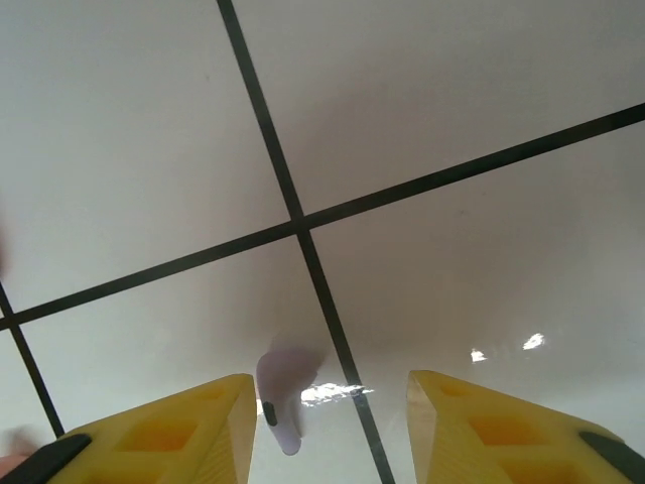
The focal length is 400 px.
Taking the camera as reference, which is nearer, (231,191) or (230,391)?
(230,391)

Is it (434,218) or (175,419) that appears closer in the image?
(175,419)

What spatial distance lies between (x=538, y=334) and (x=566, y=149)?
4.8cm

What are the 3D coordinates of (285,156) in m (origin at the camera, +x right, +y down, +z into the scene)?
(-0.010, -0.024, 0.107)

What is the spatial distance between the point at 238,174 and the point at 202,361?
0.06 meters

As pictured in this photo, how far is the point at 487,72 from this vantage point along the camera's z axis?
0.320 ft

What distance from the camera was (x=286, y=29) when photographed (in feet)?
0.34

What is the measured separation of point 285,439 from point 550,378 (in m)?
0.08

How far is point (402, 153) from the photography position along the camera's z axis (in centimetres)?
10.3

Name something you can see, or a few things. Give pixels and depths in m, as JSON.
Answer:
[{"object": "lavender earbud", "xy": [283, 398], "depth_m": 0.118}]

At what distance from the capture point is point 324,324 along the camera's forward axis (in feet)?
0.37

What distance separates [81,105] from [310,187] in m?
0.07

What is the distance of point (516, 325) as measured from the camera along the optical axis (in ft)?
0.35

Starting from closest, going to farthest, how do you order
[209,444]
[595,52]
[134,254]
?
[209,444]
[595,52]
[134,254]

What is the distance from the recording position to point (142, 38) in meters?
0.11

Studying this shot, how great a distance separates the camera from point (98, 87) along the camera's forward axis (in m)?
0.11

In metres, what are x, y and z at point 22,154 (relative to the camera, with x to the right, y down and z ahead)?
(-0.089, -0.027, 0.117)

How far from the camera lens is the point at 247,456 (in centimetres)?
8.6
